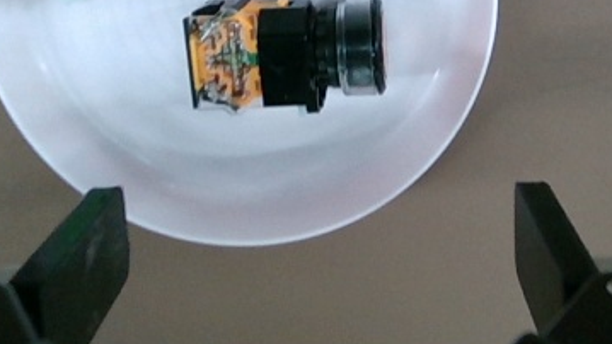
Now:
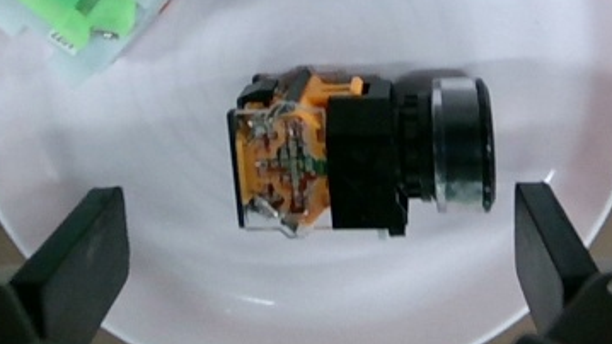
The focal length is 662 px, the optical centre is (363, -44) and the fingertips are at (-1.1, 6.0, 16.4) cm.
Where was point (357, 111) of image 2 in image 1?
[281, 17]
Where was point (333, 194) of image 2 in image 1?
[263, 80]
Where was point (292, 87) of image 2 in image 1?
[235, 5]
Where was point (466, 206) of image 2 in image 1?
[363, 89]
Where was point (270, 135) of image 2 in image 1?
[215, 35]
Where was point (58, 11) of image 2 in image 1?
out of view
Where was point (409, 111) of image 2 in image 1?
[321, 18]
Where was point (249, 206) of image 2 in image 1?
[201, 92]
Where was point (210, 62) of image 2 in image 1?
out of view
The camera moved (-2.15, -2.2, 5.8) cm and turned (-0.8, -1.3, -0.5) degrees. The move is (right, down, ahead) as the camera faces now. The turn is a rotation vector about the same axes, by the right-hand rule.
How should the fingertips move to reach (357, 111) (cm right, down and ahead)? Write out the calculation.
Match in image 1: (281, 17)
Lens distortion: small
Without the rotation = (281, 17) rotated by (0.8, 1.3, 0.5) degrees = (296, 7)
Shift in y = 7 - 111 = -104 px
Pixels from centre = 7 - (-44) = 51 px
Depth = (focal length * move down - pixels from centre * move ahead) / shift = (662 * (-2.2) - 51 * 5.8) / (-104) = (-1456.4 - 295.8) / (-104) = -1752.2 / (-104) = 16.8 cm
Right of the camera = (x - centre x) * depth / focal length = (357 - 363) * 16.8 / 662 = -0.2 cm
Down from the camera = (y - centre y) * depth / focal length = (111 - (-44)) * 16.8 / 662 = 3.9 cm
From the fingertips = (right, down, depth) - fingertips = (-0.2, 3.9, 16.8) - (-1.1, 6.0, 16.4) = (0.9, -2.1, 0.4) cm
If I closed now, would that point be between the fingertips? no
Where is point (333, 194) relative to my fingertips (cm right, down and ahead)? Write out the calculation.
Match in image 1: (263, 80)
Lens distortion: small
Without the rotation = (263, 80) rotated by (0.8, 1.3, 0.5) degrees = (278, 69)
Shift in y = 69 - 194 = -125 px
Pixels from centre = 69 - (-44) = 113 px
Depth = (focal length * move down - pixels from centre * move ahead) / shift = (662 * (-2.2) - 113 * 5.8) / (-125) = (-1456.4 - 655.4) / (-125) = -2111.8 / (-125) = 16.9 cm
Right of the camera = (x - centre x) * depth / focal length = (333 - 363) * 16.9 / 662 = -0.8 cm
Down from the camera = (y - centre y) * depth / focal length = (194 - (-44)) * 16.9 / 662 = 6.1 cm
From the fingertips = (right, down, depth) - fingertips = (-0.8, 6.1, 16.9) - (-1.1, 6.0, 16.4) = (0.3, 0.1, 0.5) cm
If I closed now, would that point be between the fingertips? maybe
